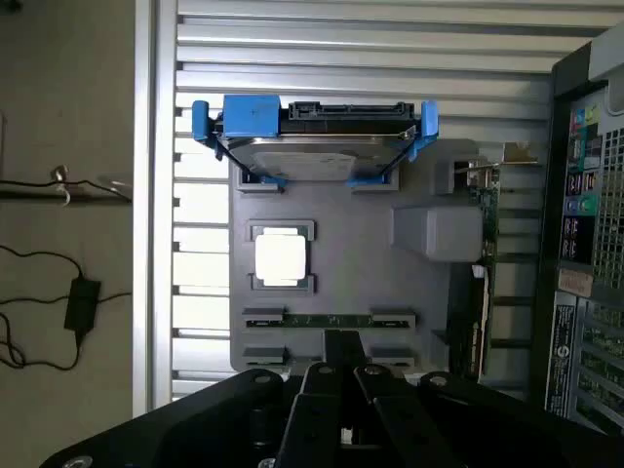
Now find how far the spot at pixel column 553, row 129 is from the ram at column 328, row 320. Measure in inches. It's about 9.9 in.
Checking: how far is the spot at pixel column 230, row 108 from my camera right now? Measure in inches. I'd say 7.2 in.
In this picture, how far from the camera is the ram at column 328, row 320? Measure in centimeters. Roughly 34.1 cm.
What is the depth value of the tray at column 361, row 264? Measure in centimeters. Approximately 33.9 cm.
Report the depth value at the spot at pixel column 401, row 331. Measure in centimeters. I'd say 34.0 cm.
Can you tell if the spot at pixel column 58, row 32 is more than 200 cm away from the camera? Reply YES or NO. NO
